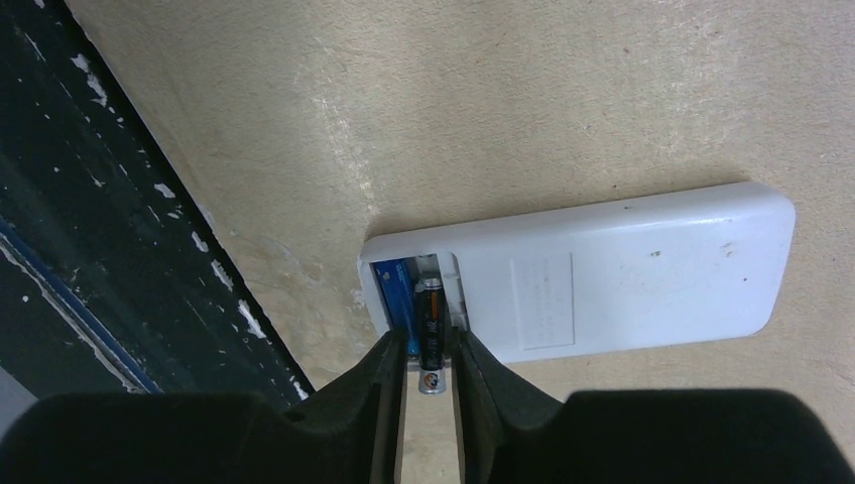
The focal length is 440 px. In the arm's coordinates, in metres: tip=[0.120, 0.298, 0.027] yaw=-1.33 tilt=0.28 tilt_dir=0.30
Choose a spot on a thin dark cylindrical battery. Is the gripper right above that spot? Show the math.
Thin dark cylindrical battery: at (429, 296)
Spot straight below the gripper: (429, 325)
Gap right in the image ≈ 0.000 m
Gap up in the image ≈ 0.009 m
Image right, in the arm's axes = (cos(yaw), sin(yaw)) = (cos(-1.33), sin(-1.33)) = (0.238, -0.971)
Image up, in the arm's axes = (-sin(yaw), cos(yaw)) = (0.971, 0.238)
Move = gap right * image right + gap up * image up = 0.000 * (0.238, -0.971) + 0.009 * (0.971, 0.238) = (0.009, 0.002) m
New position = tip + move = (0.120, 0.298) + (0.009, 0.002) = (0.129, 0.300) m
Length of the move = sqrt(0.009^2 + 0.002^2) = 0.009 m
Lined up (within 0.02 m)? 0.009 < 0.02, so yes
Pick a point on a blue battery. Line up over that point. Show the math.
Blue battery: at (390, 269)
Spot straight below the gripper: (429, 325)
Gap right in the image ≈ -0.013 m
Gap up in the image ≈ 0.020 m
Image right, in the arm's axes = (cos(yaw), sin(yaw)) = (cos(-1.33), sin(-1.33)) = (0.238, -0.971)
Image up, in the arm's axes = (-sin(yaw), cos(yaw)) = (0.971, 0.238)
Move = gap right * image right + gap up * image up = -0.013 * (0.238, -0.971) + 0.020 * (0.971, 0.238) = (0.016, 0.017) m
New position = tip + move = (0.120, 0.298) + (0.016, 0.017) = (0.136, 0.315) m
Length of the move = sqrt(0.016^2 + 0.017^2) = 0.023 m
Lined up before the move (within 0.02 m)? 0.023 >= 0.02, so no
